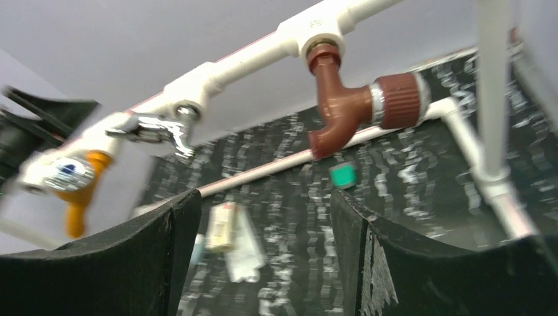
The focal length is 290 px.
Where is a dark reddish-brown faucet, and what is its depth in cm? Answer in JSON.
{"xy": [388, 103], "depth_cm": 17.9}
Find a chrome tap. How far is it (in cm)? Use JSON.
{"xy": [154, 128], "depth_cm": 26.8}
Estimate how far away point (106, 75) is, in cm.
81.7
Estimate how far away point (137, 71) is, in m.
0.794
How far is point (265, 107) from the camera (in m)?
0.849
